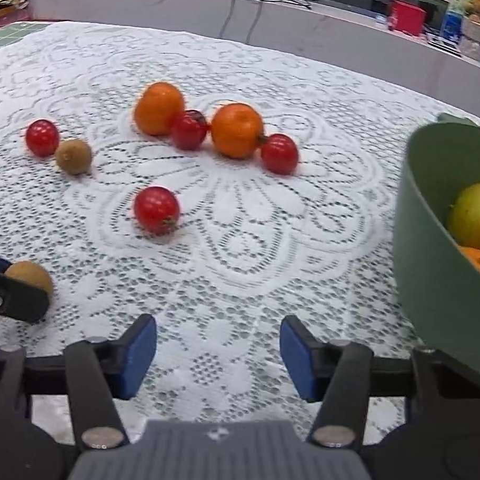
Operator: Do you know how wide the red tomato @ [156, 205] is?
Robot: About 28 mm
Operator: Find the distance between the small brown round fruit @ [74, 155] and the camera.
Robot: About 268 mm
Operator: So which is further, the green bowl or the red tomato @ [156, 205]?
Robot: The red tomato
